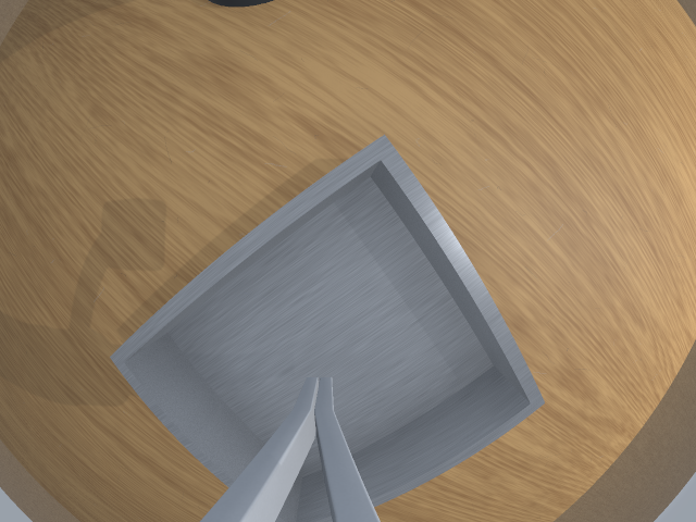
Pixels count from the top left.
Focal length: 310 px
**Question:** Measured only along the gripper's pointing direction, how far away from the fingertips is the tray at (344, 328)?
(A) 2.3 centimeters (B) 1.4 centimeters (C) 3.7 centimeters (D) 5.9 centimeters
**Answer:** (C) 3.7 centimeters

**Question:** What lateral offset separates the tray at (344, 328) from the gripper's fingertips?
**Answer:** 1.0 centimeters right

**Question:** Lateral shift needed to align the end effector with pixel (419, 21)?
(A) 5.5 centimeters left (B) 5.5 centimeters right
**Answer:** (B) 5.5 centimeters right

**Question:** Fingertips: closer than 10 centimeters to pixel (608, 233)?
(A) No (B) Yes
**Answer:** (A) No

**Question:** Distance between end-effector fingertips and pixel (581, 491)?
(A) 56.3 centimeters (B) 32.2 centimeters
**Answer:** (B) 32.2 centimeters

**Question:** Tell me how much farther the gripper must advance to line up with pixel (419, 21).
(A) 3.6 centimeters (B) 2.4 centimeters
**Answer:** (A) 3.6 centimeters

